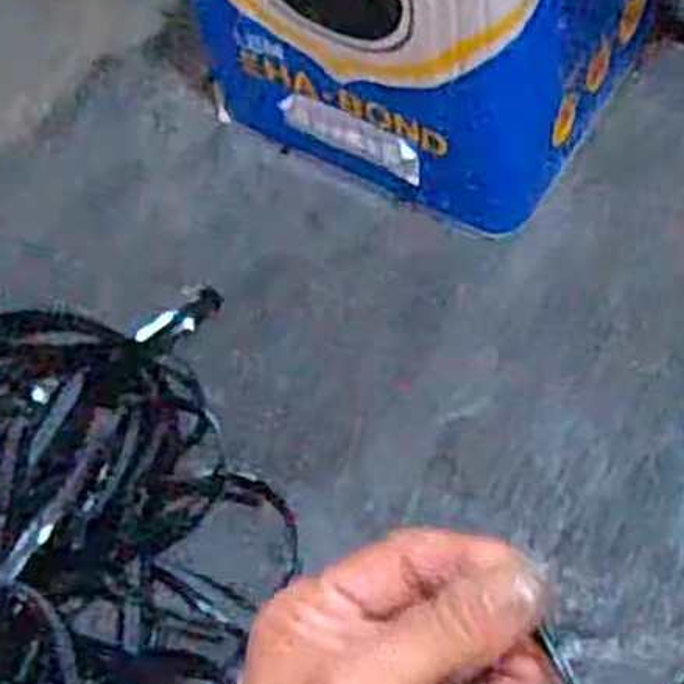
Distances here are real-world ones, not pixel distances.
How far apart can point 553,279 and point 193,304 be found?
22.3 cm

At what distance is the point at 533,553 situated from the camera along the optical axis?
2.041 ft

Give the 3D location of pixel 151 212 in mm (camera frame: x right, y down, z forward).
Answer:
(-122, -84, 758)

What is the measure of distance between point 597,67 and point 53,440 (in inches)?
15.60

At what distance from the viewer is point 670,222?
27.68 inches

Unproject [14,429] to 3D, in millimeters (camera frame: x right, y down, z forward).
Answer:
(-173, 47, 629)

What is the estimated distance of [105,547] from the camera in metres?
0.59

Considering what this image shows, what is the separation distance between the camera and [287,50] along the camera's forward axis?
679 mm

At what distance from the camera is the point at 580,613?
2.002 feet

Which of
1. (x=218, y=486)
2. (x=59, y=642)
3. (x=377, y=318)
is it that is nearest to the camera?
(x=59, y=642)

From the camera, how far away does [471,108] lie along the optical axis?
2.159ft

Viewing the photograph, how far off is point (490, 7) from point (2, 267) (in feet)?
1.20

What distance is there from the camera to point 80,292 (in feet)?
2.38

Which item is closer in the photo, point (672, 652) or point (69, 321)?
point (672, 652)

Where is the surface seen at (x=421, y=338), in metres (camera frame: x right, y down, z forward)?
(0.049, -0.002, 0.688)

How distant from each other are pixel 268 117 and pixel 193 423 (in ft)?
0.69

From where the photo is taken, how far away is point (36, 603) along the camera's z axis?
0.56m

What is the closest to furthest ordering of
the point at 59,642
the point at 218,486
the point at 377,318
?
the point at 59,642 → the point at 218,486 → the point at 377,318

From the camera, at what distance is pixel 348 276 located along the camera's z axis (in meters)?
0.71

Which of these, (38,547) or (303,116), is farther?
(303,116)

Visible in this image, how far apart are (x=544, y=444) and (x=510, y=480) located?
0.03m

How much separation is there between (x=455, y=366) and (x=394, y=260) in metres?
0.08

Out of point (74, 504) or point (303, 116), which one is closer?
point (74, 504)
